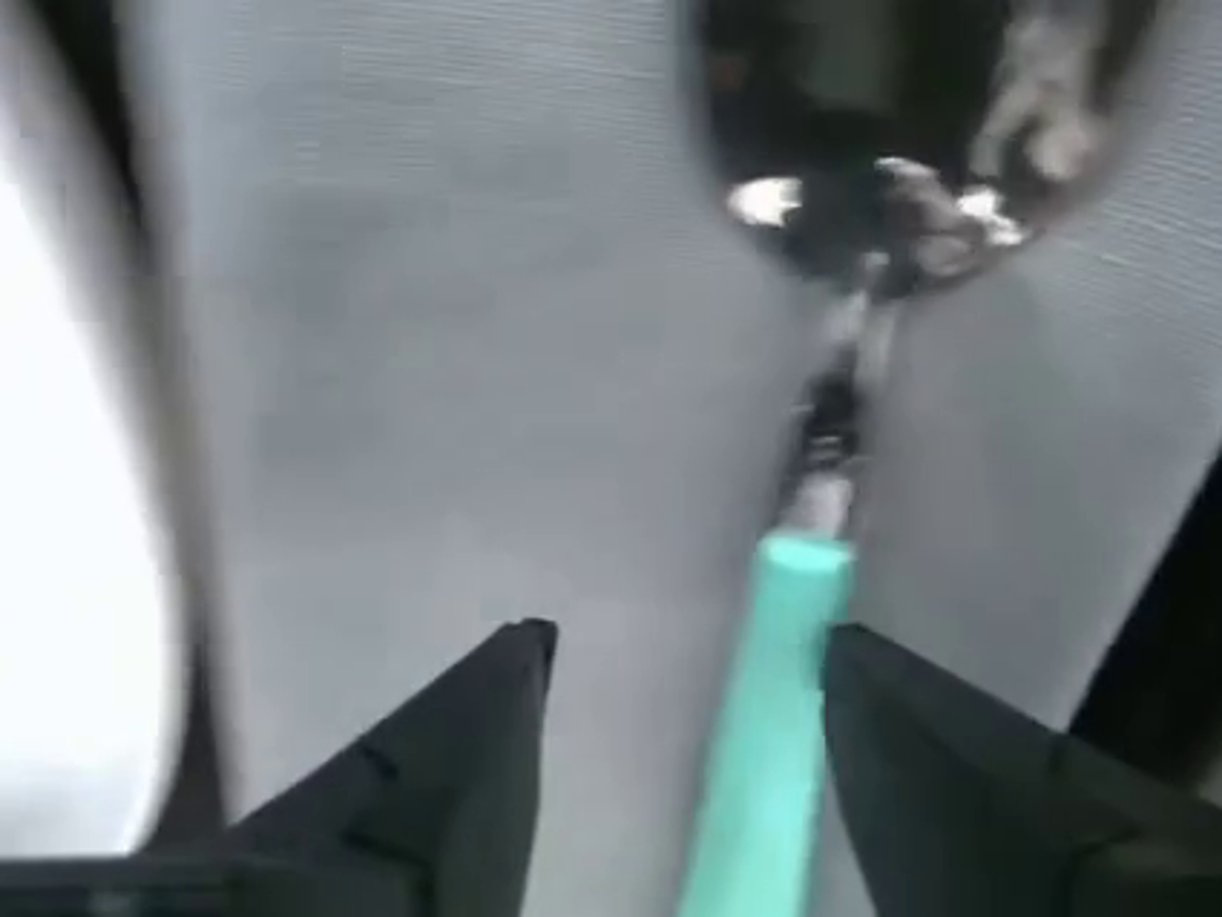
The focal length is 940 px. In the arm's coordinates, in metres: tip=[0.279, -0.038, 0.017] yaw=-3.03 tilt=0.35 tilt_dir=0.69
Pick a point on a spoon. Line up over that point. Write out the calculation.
Spoon: at (806, 622)
Where the gripper would land: (731, 584)
Error right in the image ≈ 0.010 m
Error up in the image ≈ 0.004 m
Image right, in the arm's axes = (cos(yaw), sin(yaw)) = (cos(-3.03), sin(-3.03)) = (-0.994, -0.111)
Image up, in the arm's axes = (-sin(yaw), cos(yaw)) = (0.111, -0.994)
Move = error right * image right + error up * image up = 0.010 * (-0.994, -0.111) + 0.004 * (0.111, -0.994) = (-0.009, -0.005) m
New position = tip + move = (0.279, -0.038) + (-0.009, -0.005) = (0.270, -0.043) m
Distance to move = sqrt((-0.009)^2 + (-0.005)^2) = 0.010 m
Lined up already (within 0.02 m)? 0.010 < 0.02, so yes
